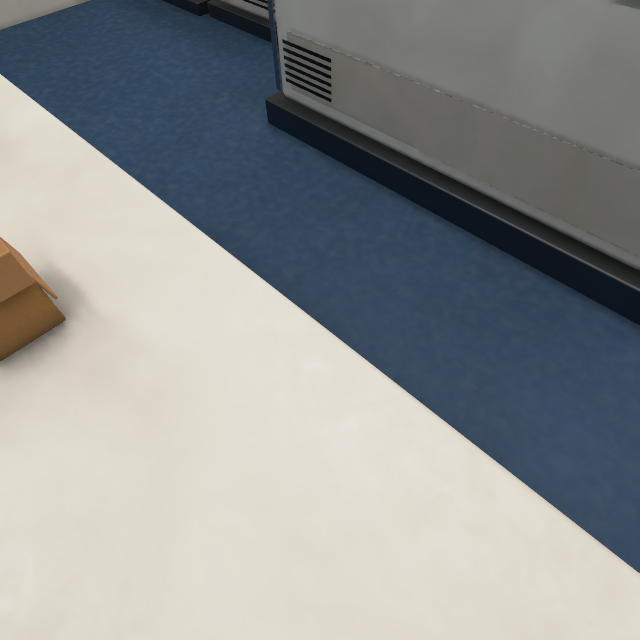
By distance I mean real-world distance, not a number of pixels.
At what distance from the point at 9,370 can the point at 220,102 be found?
8.028ft

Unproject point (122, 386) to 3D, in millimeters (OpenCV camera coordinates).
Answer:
(-240, 81, 539)

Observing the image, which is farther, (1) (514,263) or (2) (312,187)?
(2) (312,187)

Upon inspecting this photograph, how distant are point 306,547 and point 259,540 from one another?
0.047m

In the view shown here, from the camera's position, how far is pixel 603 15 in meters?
1.185

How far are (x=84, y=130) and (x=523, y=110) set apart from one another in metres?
2.245

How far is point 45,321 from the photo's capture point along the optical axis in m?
0.578

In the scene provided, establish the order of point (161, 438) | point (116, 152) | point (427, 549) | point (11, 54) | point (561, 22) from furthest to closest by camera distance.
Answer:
point (11, 54)
point (116, 152)
point (561, 22)
point (161, 438)
point (427, 549)

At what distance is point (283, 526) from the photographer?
44.0 cm

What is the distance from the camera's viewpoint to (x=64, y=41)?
3.168 metres

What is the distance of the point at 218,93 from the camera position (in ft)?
8.729

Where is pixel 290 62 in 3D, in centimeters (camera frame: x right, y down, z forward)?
(-14.1, -122.9, 211.5)

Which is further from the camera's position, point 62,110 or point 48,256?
point 62,110

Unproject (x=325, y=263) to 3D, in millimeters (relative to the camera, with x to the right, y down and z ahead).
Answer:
(22, -231, 1811)

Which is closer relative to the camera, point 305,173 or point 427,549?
point 427,549

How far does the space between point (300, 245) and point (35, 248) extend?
125.9 centimetres

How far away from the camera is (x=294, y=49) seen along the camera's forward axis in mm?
2046

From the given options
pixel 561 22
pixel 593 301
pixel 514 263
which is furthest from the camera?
pixel 514 263

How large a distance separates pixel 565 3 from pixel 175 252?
1310mm

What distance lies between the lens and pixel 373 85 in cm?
184.9

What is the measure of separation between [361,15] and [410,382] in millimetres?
1404

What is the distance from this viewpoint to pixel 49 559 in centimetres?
42.9

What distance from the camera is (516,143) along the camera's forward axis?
1.558m
